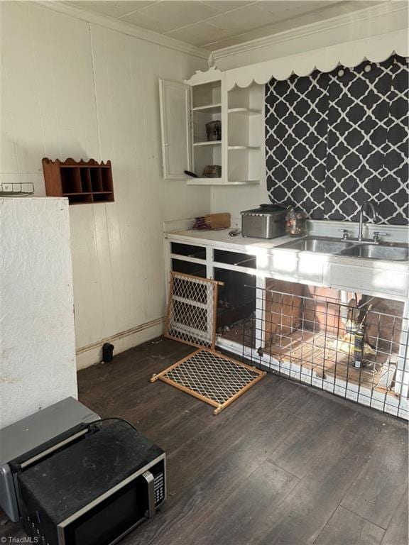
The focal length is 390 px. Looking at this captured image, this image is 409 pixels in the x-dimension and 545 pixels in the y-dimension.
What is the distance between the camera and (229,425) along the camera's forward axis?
219 centimetres

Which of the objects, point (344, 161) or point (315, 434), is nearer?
point (315, 434)

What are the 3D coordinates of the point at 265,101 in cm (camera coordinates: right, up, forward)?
(48, 134, 304)

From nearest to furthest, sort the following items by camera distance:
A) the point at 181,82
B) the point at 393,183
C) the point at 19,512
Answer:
the point at 19,512, the point at 393,183, the point at 181,82

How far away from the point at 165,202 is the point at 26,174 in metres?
1.14

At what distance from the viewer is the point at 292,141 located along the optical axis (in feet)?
9.59

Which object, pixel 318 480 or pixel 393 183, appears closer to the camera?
pixel 318 480

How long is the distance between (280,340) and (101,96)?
84.4 inches

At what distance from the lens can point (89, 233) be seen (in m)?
2.70

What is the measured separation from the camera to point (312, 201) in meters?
2.91

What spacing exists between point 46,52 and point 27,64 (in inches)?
6.0

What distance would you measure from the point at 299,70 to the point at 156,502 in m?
2.57

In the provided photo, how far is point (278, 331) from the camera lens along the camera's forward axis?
3006 mm

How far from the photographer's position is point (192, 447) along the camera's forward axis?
80.1 inches

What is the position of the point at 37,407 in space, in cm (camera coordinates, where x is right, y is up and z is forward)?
(-79, -64, 184)

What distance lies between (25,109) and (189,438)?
2.10 metres

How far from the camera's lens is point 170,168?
311 cm

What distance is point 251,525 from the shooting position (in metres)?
1.59

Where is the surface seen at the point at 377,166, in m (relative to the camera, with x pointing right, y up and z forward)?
(1.14, 0.70, 2.56)

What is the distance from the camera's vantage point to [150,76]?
114 inches

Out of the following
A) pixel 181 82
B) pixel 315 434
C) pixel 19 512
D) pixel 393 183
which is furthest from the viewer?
pixel 181 82

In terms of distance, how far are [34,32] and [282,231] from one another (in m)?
2.02

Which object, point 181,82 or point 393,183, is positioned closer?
point 393,183
